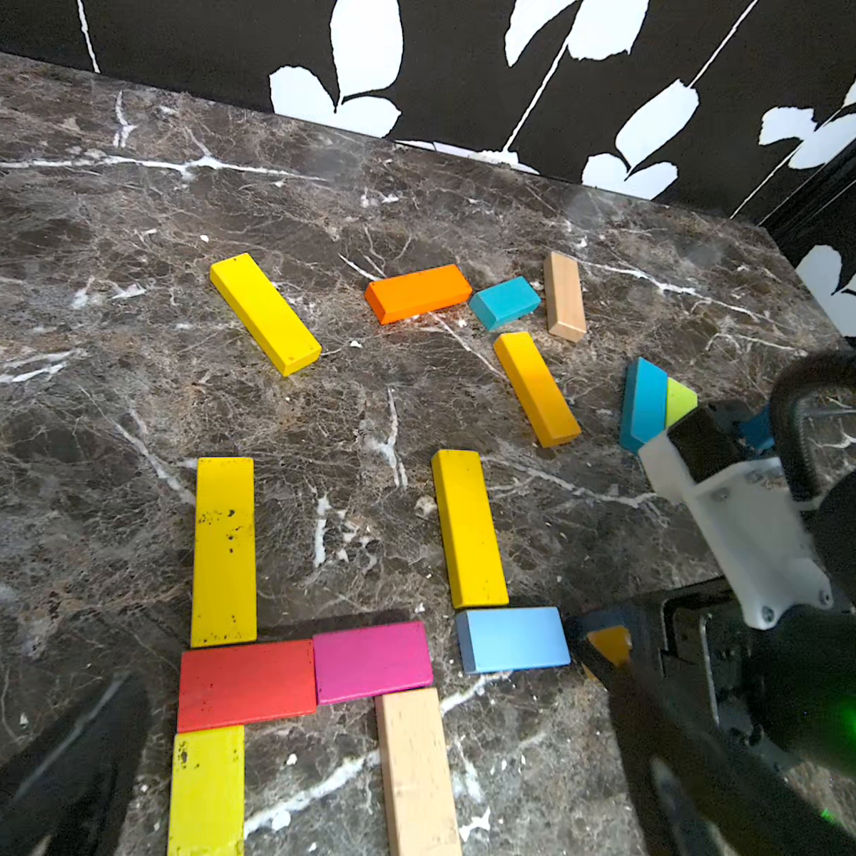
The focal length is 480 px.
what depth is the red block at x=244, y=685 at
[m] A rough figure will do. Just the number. 0.22
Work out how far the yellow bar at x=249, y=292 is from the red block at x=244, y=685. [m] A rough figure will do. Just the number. 0.22
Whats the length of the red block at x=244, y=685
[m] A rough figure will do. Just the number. 0.06
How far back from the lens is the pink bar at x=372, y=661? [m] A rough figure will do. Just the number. 0.24
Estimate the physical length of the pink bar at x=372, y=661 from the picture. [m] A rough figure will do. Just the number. 0.06
